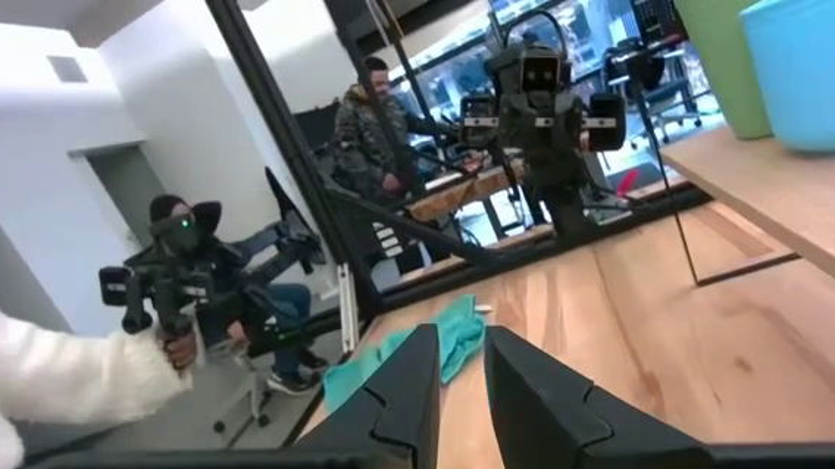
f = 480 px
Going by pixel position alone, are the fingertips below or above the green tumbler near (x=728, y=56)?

Below

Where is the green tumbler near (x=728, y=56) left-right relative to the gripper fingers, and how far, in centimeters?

Right 20.1 cm

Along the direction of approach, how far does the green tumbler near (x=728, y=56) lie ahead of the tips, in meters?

0.268 m

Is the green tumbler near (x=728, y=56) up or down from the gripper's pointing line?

Up

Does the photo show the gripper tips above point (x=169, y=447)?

Yes

